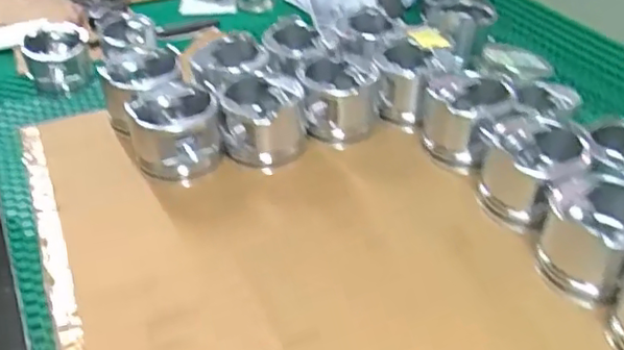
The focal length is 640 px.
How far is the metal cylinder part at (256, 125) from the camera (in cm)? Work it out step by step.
Edges: (260, 71), (260, 167)
Actual size ≈ 10.8 cm
Size in pixels = 167 - 71 = 96 px
Distance from the camera = focal length · actual size / size in pixels = 640 · 10.8 / 96 = 72.0 cm
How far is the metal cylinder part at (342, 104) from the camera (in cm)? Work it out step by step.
Edges: (337, 55), (337, 143)
Actual size ≈ 10.5 cm
Size in pixels = 143 - 55 = 88 px
Distance from the camera = focal length · actual size / size in pixels = 640 · 10.5 / 88 = 76.4 cm
